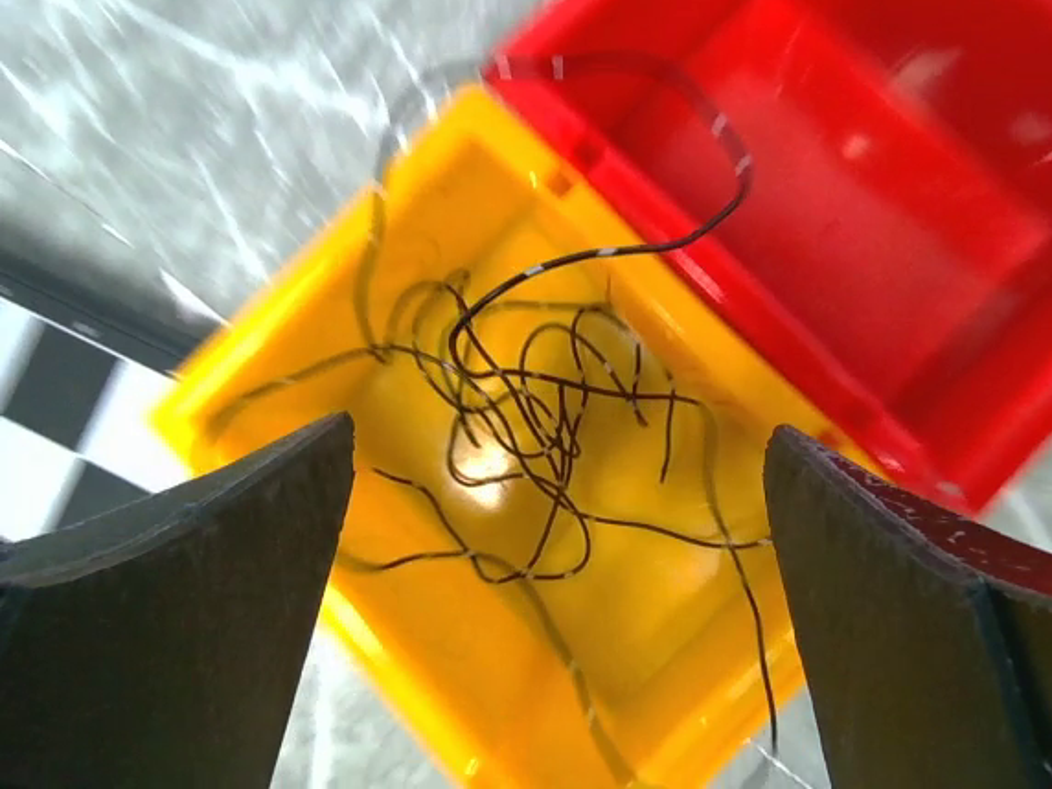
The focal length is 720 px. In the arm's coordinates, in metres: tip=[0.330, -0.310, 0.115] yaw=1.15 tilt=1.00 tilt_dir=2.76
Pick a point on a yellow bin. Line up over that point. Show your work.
Yellow bin: at (611, 674)
Where the gripper would land: (590, 437)
Offset right in the image ≈ 0.008 m
Offset up in the image ≈ -0.079 m
Image right, in the arm's axes = (cos(yaw), sin(yaw)) = (cos(1.15), sin(1.15)) = (0.408, 0.913)
Image up, in the arm's axes = (-sin(yaw), cos(yaw)) = (-0.913, 0.408)
Move = offset right × image right + offset up × image up = 0.008 × (0.408, 0.913) + (-0.079) × (-0.913, 0.408) = (0.075, -0.025) m
New position = tip + move = (0.330, -0.310) + (0.075, -0.025) = (0.405, -0.335) m
Length of the move = √(0.075² + (-0.025)²) = 0.079 m
Lined up to begin with (within 0.02 m)? 0.079 ≥ 0.02, so no
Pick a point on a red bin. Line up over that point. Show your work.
Red bin: at (946, 85)
Where the gripper would land: (590, 437)
Offset right in the image ≈ 0.114 m
Offset up in the image ≈ 0.110 m
Image right, in the arm's axes = (cos(yaw), sin(yaw)) = (cos(1.15), sin(1.15)) = (0.408, 0.913)
Image up, in the arm's axes = (-sin(yaw), cos(yaw)) = (-0.913, 0.408)
Move = offset right × image right + offset up × image up = 0.114 × (0.408, 0.913) + 0.110 × (-0.913, 0.408) = (-0.054, 0.149) m
New position = tip + move = (0.330, -0.310) + (-0.054, 0.149) = (0.276, -0.161) m
Length of the move = √((-0.054)² + 0.149²) = 0.158 m
Lined up to begin with (within 0.02 m)? 0.158 ≥ 0.02, so no
